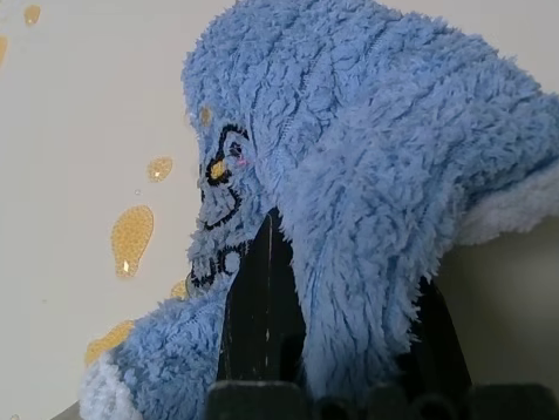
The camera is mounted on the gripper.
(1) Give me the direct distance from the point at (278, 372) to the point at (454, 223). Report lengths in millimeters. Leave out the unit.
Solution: 41
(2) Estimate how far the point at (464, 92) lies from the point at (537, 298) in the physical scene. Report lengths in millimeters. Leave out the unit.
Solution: 61
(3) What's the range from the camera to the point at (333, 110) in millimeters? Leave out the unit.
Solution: 97
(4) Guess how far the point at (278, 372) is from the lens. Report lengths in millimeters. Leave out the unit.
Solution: 76
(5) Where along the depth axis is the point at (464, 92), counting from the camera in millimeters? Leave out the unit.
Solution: 87
